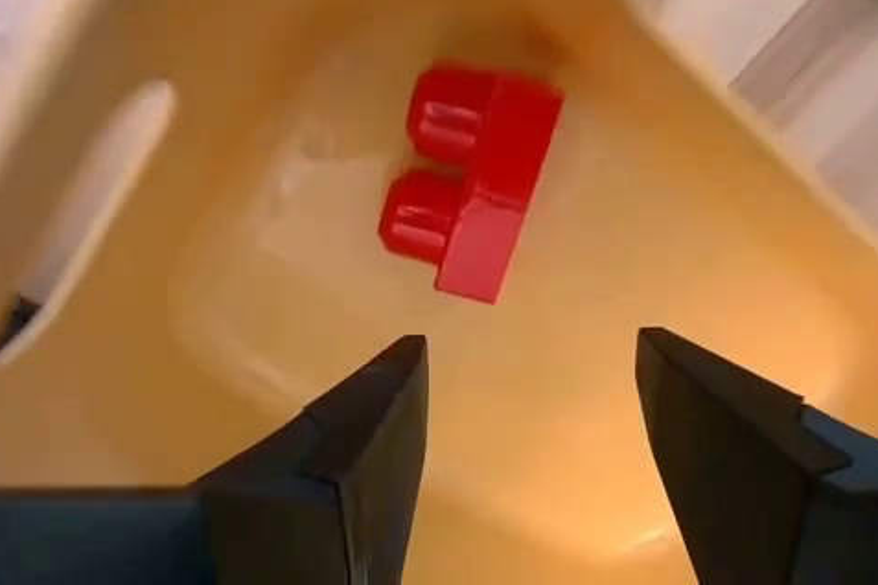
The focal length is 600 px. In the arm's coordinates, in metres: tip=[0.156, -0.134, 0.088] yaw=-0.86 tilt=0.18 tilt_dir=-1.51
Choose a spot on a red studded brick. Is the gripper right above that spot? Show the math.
Red studded brick: at (472, 177)
Where the gripper would land: (472, 232)
Gap right in the picture: about 0.000 m
Gap up in the picture: about 0.016 m
Picture right, in the arm's axes = (cos(yaw), sin(yaw)) = (cos(-0.86), sin(-0.86)) = (0.652, -0.758)
Picture up, in the arm's axes = (-sin(yaw), cos(yaw)) = (0.758, 0.652)
Move = gap right * picture right + gap up * picture up = 0.000 * (0.652, -0.758) + 0.016 * (0.758, 0.652) = (0.012, 0.010) m
Target = tip + move = (0.156, -0.134) + (0.012, 0.010) = (0.168, -0.124) m
Length of the move = sqrt(0.012^2 + 0.010^2) = 0.016 m
Lined up (within 0.02 m)? 0.016 < 0.02, so yes
